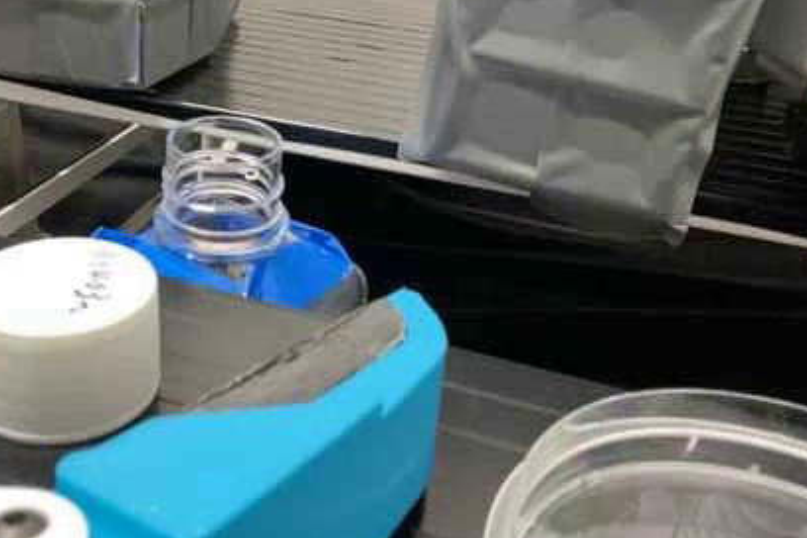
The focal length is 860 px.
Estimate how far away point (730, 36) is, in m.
0.248
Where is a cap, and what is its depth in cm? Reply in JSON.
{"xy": [60, 335], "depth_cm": 16.3}
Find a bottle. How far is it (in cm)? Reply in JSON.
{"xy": [224, 200], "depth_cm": 25.6}
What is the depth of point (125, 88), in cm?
34.6
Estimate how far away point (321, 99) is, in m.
0.367
